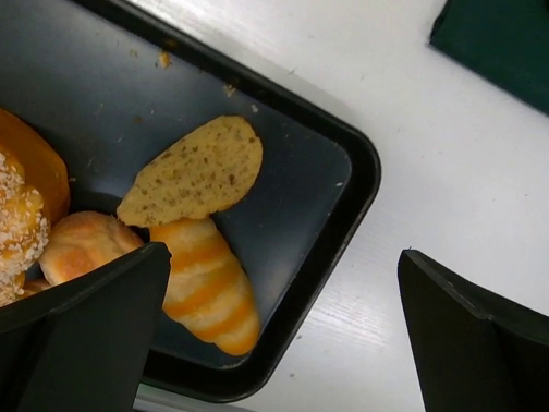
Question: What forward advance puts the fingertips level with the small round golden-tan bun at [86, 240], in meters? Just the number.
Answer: 0.066

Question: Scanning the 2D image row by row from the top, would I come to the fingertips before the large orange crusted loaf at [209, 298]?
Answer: yes

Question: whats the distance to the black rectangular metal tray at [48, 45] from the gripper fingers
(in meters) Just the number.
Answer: 0.215

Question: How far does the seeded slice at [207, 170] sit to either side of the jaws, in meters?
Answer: 0.053 to the left

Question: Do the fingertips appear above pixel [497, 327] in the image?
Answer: yes

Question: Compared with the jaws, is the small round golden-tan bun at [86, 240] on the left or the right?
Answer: left

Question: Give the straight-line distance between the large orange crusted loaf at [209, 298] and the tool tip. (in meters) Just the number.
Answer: 0.160

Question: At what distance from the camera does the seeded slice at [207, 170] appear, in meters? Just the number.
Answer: 0.272

